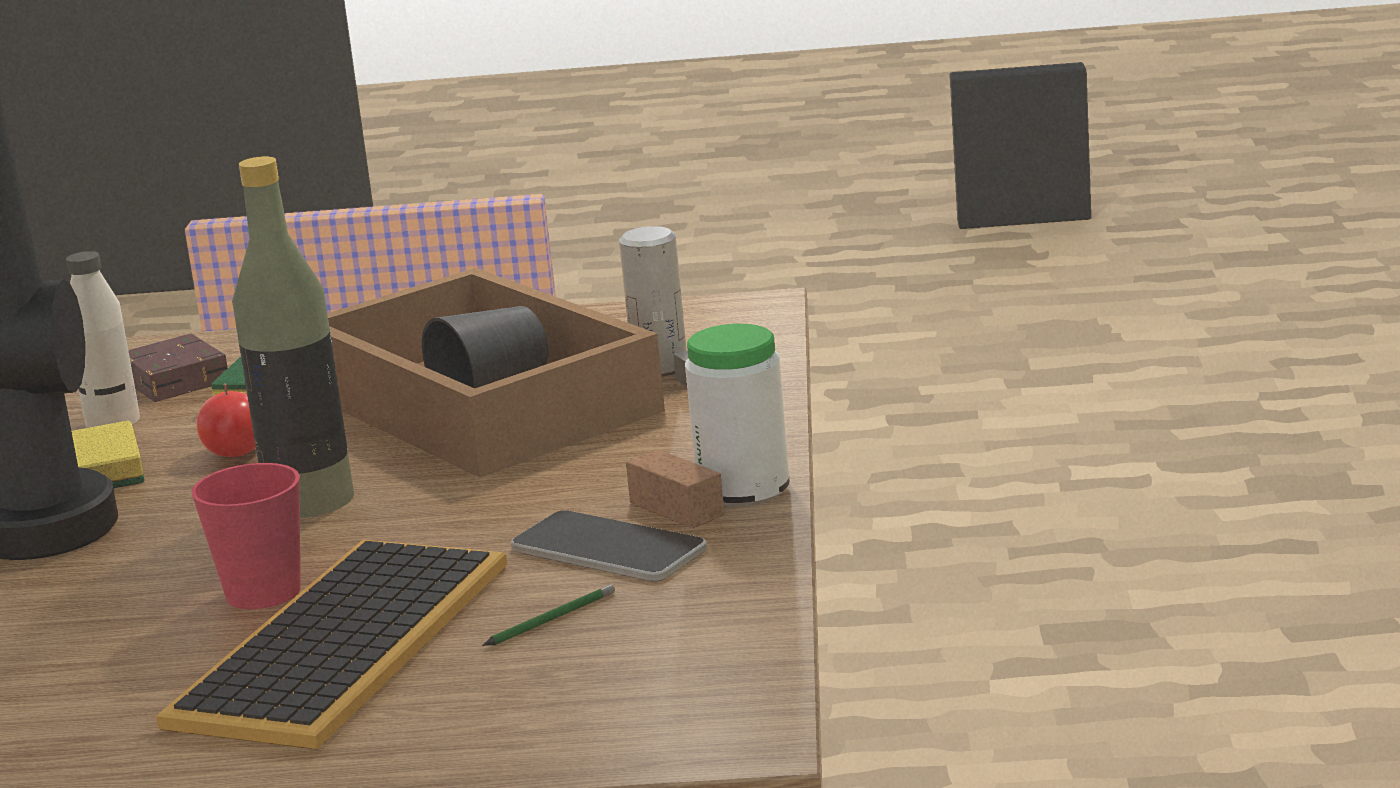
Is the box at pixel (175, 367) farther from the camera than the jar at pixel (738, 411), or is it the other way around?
box

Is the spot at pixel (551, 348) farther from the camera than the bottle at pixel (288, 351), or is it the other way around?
spot at pixel (551, 348)

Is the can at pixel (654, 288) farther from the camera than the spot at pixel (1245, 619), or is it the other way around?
spot at pixel (1245, 619)

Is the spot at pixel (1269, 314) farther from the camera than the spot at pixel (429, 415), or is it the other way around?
spot at pixel (1269, 314)

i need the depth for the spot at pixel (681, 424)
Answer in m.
2.25

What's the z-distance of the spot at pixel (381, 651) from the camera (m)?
1.83

